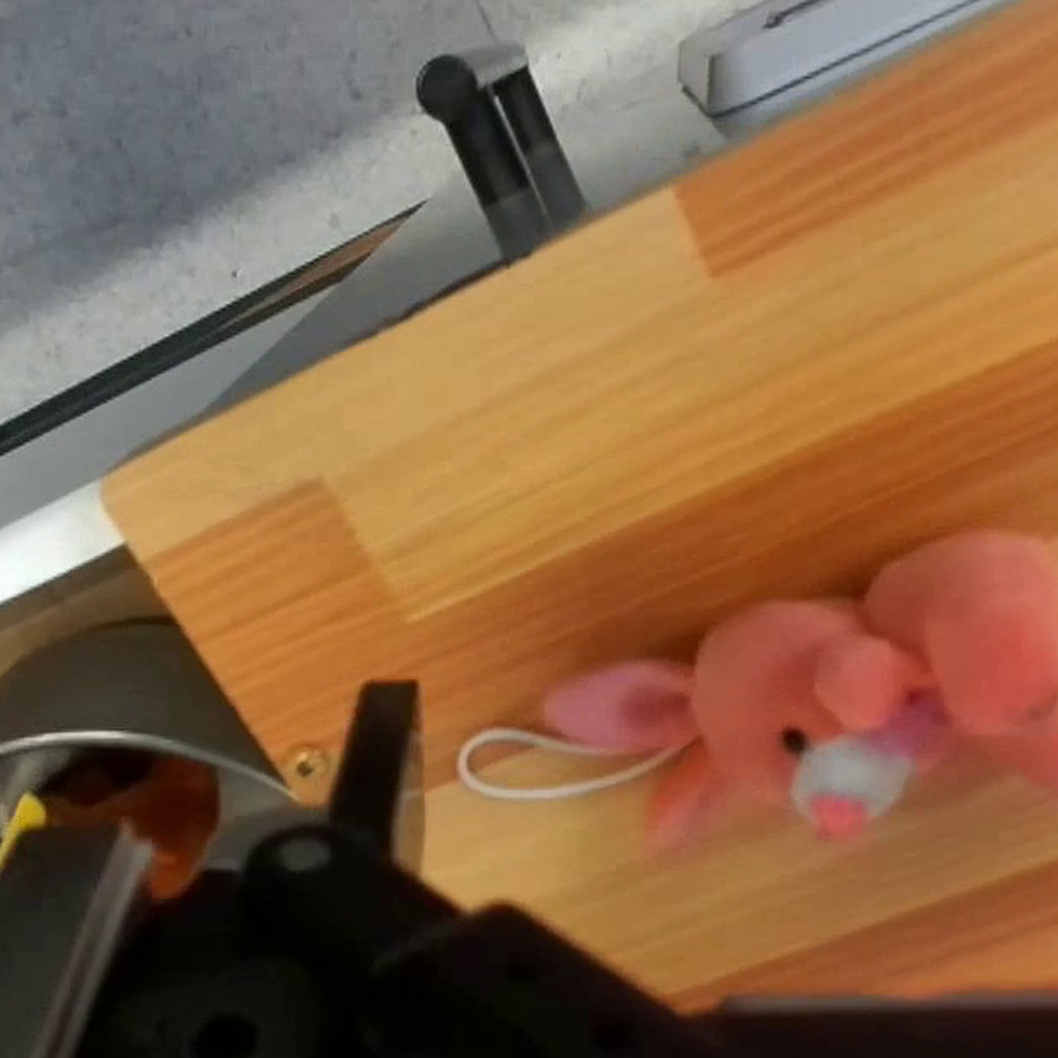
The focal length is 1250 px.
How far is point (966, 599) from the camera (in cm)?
17.7
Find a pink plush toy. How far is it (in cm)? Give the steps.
Location: (830, 697)
Opposite edges: (807, 601), (854, 834)
Apparent span = sqrt((854 - 807)^2 + (834 - 601)^2) = 238 px
Actual span: about 3.6 cm
Depth = focal length * actual span / apparent span = 1250 * 3.6 / 238 = 18.9 cm
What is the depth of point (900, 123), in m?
0.182
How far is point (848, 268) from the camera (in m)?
0.190
